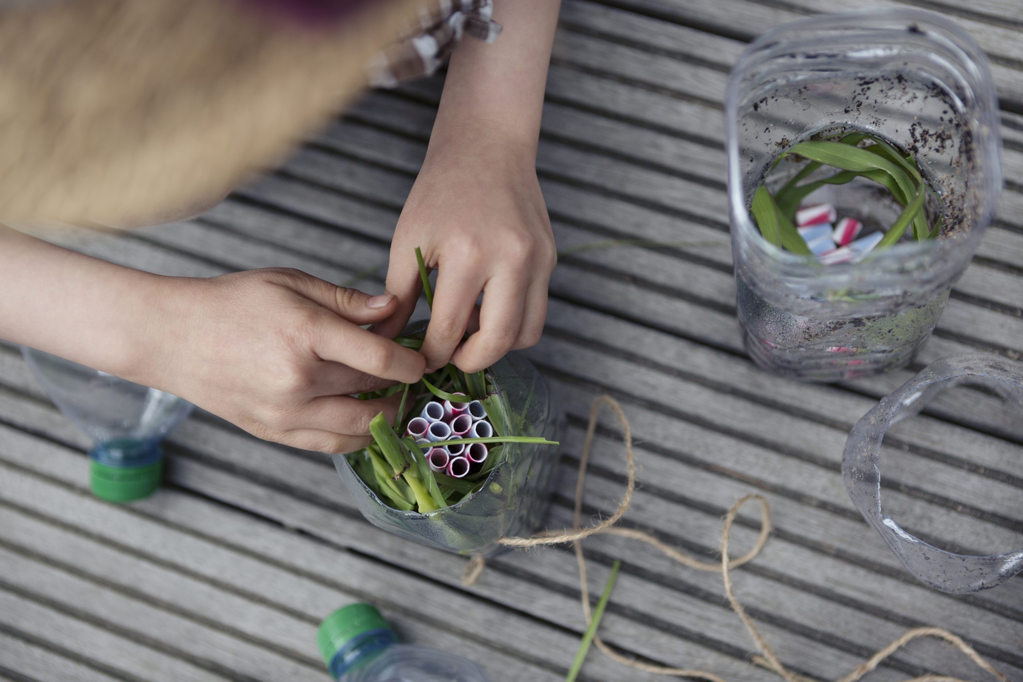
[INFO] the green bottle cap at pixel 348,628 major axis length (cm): 2.7
